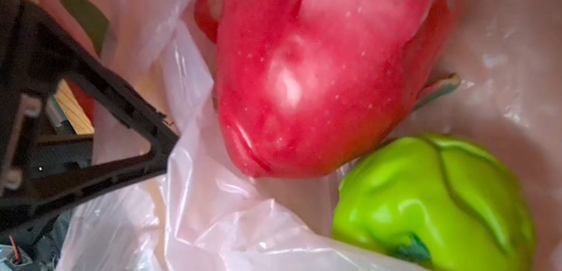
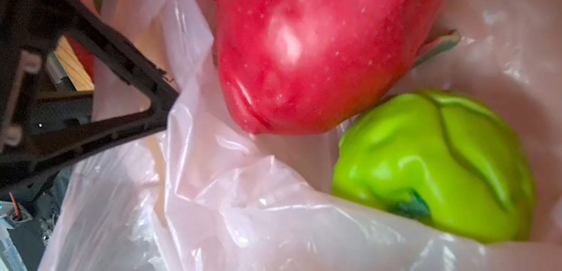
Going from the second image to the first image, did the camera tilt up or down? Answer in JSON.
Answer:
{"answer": "up"}
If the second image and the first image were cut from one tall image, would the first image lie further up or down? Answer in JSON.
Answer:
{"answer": "up"}
